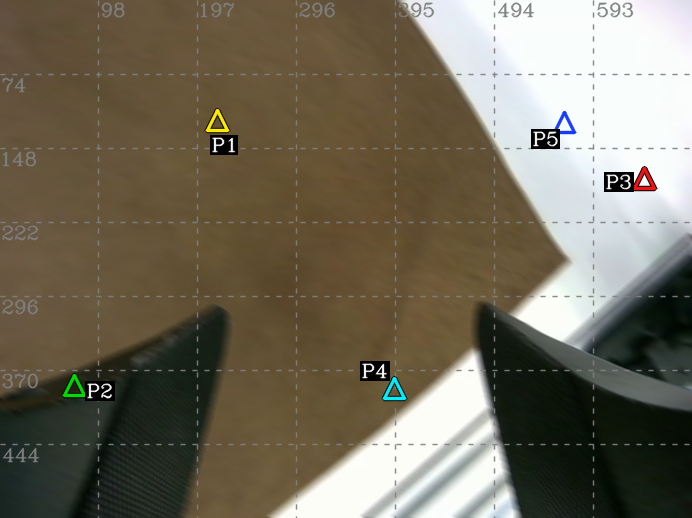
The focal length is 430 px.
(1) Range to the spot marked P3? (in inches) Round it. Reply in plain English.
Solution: The distance from the camera to the spot marked P3 is 13 inches.
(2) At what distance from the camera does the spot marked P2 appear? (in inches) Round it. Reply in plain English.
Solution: The distance from the camera to the spot marked P2 is 3 inches.
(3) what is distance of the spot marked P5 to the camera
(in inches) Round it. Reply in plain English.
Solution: In this image, the depth of the spot marked P5 is roughly 13 inches.
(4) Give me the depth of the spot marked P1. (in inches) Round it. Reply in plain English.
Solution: Relative to the camera, the spot marked P1 sits at a depth of 12 inches.
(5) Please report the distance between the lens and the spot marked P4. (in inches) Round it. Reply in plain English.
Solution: The distance from the camera to the spot marked P4 is 12 inches.
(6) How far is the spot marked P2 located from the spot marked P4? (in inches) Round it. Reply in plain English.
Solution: The spot marked P4 lies at a distance from the spot marked P2 of about 10 inches.
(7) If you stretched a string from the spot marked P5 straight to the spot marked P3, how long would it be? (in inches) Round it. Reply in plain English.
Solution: The spot marked P5 and the spot marked P3 are 3 inches apart.
